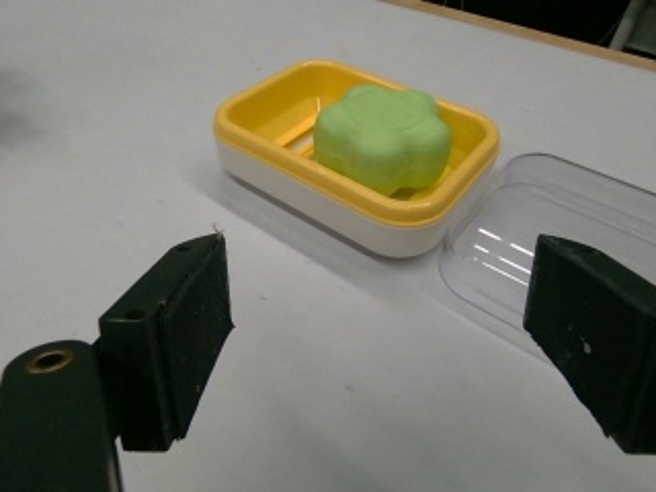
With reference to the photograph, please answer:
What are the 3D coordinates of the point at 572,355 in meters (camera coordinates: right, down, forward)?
(0.046, 0.020, 0.082)

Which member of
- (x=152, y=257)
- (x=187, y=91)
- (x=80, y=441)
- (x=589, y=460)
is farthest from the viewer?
(x=187, y=91)

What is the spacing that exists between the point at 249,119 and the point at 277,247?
0.251 ft

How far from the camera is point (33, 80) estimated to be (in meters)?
0.326

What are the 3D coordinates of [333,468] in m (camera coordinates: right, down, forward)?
(0.002, 0.073, 0.145)

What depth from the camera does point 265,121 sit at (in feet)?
0.827

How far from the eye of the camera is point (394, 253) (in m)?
0.193

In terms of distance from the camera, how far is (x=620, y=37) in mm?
1353

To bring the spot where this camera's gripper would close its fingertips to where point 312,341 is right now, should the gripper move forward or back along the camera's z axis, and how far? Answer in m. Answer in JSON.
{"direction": "forward", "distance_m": 0.065}

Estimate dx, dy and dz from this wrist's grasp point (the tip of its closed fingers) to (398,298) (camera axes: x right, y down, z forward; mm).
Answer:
(19, 16, 79)

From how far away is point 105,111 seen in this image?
297mm

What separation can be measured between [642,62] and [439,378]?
340 millimetres

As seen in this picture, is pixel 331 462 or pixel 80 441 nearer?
pixel 80 441

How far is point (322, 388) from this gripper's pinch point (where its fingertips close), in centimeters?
7.0

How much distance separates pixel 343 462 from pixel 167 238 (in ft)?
0.432

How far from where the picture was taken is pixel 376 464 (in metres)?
0.146

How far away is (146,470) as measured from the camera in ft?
0.476

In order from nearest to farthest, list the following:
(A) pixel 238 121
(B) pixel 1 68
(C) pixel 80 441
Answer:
(C) pixel 80 441 < (A) pixel 238 121 < (B) pixel 1 68

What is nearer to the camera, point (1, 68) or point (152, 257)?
point (152, 257)

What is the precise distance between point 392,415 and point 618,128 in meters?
0.247

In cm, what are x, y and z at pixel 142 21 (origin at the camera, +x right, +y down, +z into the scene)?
(-16.6, -20.1, 40.0)

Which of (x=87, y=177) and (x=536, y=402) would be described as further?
(x=87, y=177)

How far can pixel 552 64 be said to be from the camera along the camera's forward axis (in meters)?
0.342

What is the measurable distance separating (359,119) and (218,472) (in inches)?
5.98

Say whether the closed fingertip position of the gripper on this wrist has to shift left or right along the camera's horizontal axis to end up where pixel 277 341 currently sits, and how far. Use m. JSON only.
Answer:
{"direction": "left", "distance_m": 0.032}

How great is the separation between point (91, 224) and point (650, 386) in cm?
23.2

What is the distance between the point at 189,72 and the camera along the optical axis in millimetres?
334
